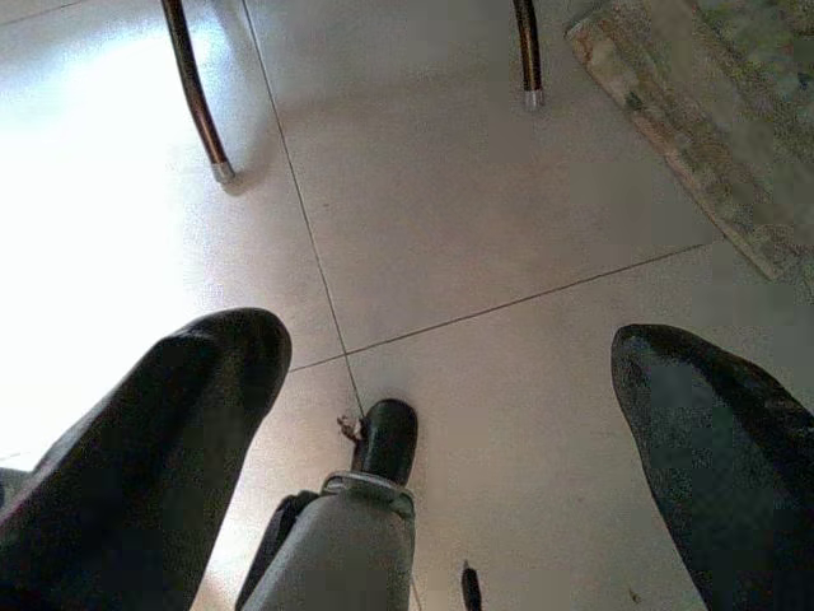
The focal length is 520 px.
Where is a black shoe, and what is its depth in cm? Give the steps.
Pixel: (386, 451)
Endpoints: (361, 433), (415, 446)
Apparent size = √((415 - 361)² + (446 - 433)²) = 56 px
True size ≈ 6.6 cm
Distance = focal length × true size / apparent size = 520 × 6.6 / 56 = 61.3 cm
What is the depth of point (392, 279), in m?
0.635
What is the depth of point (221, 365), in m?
0.074
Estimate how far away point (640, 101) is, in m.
0.663
